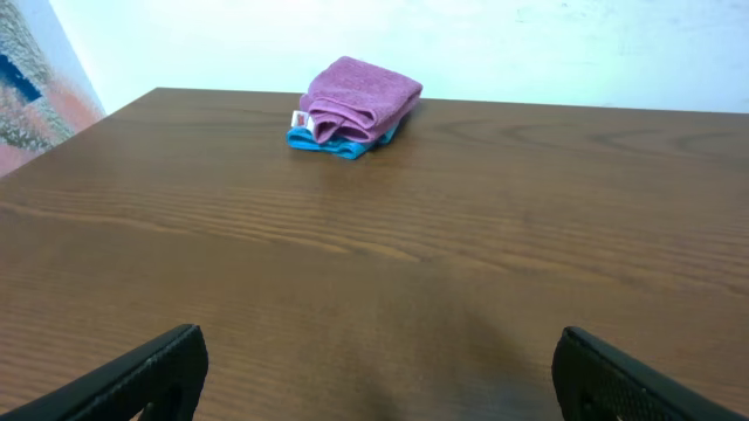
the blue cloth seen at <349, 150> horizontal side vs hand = left
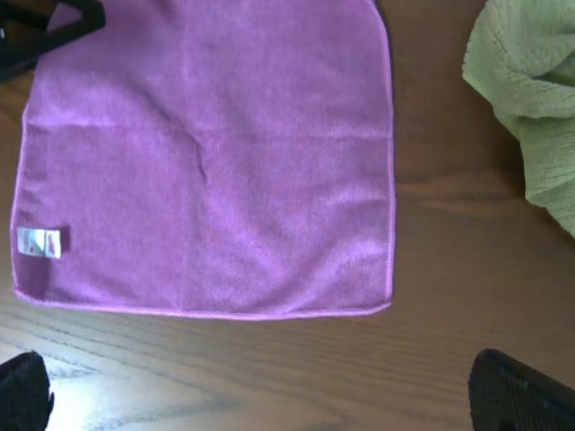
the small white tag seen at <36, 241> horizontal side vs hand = left
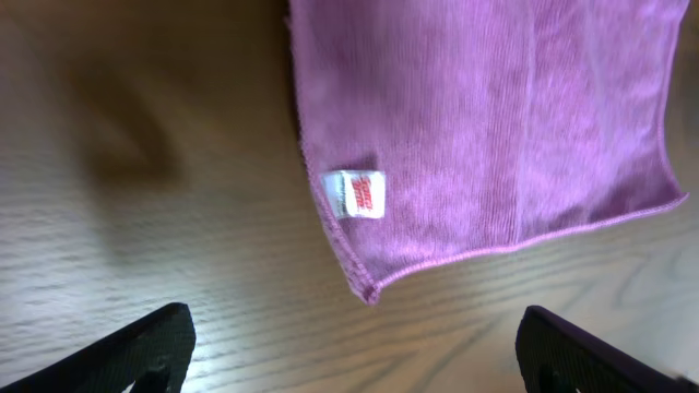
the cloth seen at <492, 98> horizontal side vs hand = right
